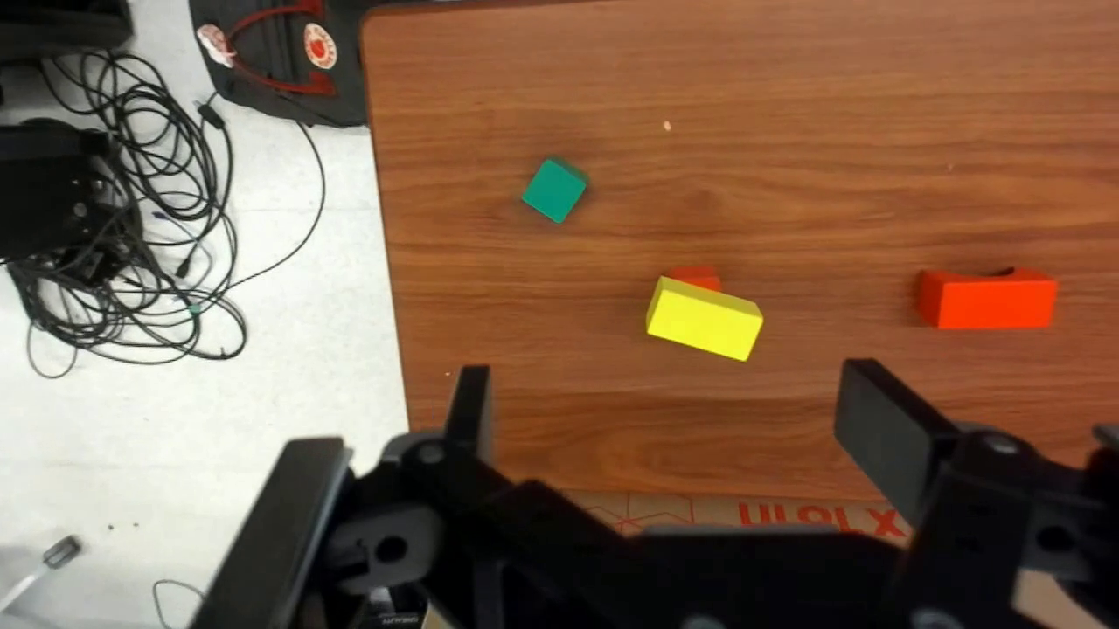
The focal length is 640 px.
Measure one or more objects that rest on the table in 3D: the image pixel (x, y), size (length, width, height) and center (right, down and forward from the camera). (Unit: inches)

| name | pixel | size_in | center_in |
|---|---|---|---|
| orange block | [1017, 298] | [2.7, 1.2, 1.2] | [10.2, -0.5, 15.5] |

